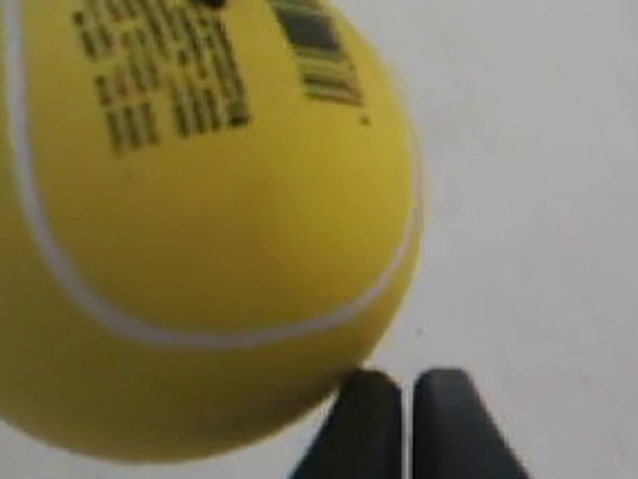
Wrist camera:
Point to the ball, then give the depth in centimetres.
(155, 212), 10.1 cm
